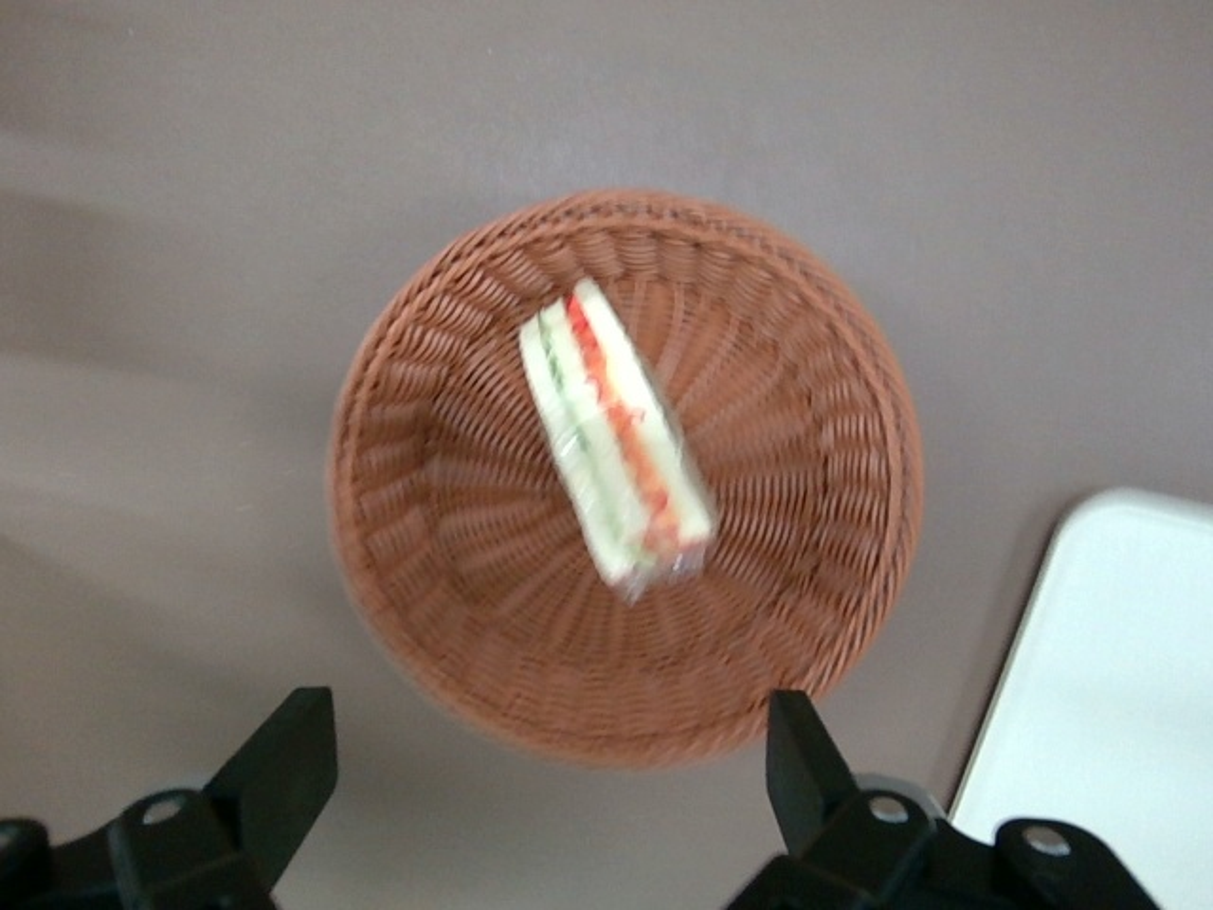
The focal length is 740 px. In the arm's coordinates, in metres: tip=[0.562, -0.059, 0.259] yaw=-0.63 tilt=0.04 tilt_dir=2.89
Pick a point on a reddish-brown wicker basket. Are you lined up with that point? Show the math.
Reddish-brown wicker basket: pixel (465, 558)
Spot straight below the gripper: (591, 535)
Gap right in the picture ~ -0.080 m
Gap up in the picture ~ -0.046 m
Picture right, in the arm's axes = (cos(yaw), sin(yaw)) = (cos(-0.63), sin(-0.63)) = (0.808, -0.589)
Picture up, in the arm's axes = (-sin(yaw), cos(yaw)) = (0.589, 0.808)
Move = gap right * picture right + gap up * picture up = -0.080 * (0.808, -0.589) + (-0.046) * (0.589, 0.808) = (-0.092, 0.010) m
Target = tip + move = (0.562, -0.059) + (-0.092, 0.010) = (0.470, -0.049) m
Distance to move = sqrt((-0.092)**2 + 0.010**2) = 0.093 m
Lined up (within 0.02 m)? 0.093 >= 0.02, so no
